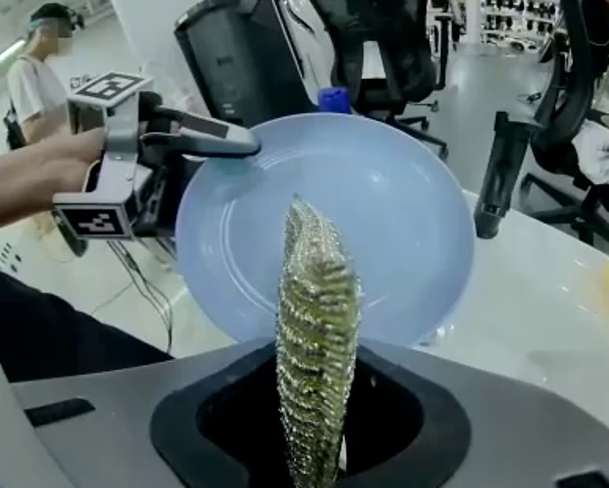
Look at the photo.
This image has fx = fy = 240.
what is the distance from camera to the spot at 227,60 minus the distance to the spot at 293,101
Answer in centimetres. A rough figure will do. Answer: -24 cm
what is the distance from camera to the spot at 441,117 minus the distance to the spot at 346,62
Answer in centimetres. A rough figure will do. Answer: 57 cm
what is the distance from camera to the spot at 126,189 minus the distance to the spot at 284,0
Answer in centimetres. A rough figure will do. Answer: -76 cm
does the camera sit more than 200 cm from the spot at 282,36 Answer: nope
